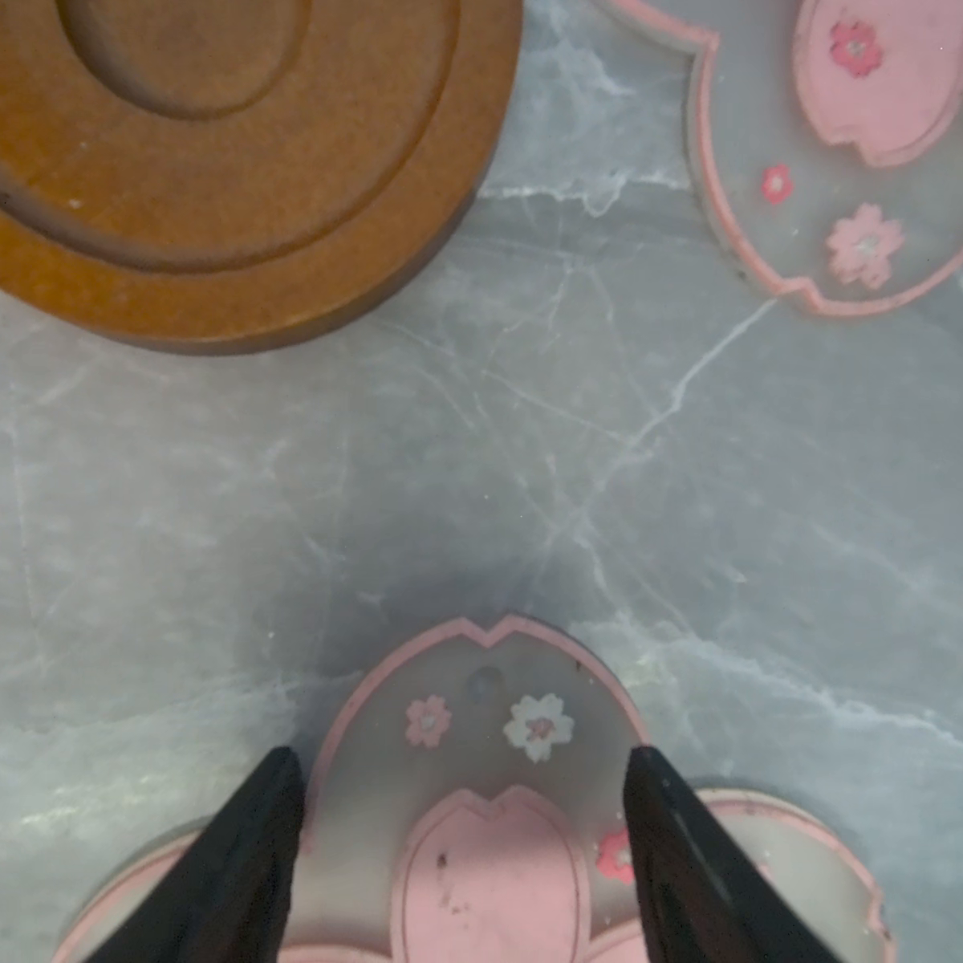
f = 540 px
How do I reposition the tool tip sideways and up or down so it's aimed at the brown disc?
4.5 cm left, 8.9 cm up.
Measured only along the gripper's pointing direction, how far away from the fingertips is the brown disc?
3.7 cm.
